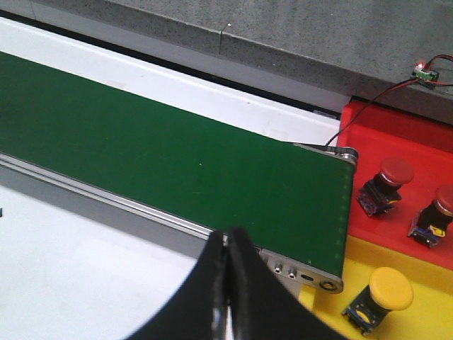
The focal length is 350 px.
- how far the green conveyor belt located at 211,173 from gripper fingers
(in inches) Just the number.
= 10.5
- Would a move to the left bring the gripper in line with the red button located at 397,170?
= nope
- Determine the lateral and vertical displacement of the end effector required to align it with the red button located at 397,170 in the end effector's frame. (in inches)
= right by 7.6 and down by 3.1
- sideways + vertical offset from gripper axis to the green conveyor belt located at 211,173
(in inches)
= left by 0.8 and down by 2.9
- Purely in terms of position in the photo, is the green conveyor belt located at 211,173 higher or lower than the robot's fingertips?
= higher
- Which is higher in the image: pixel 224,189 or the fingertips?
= pixel 224,189
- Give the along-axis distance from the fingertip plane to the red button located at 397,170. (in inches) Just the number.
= 10.9
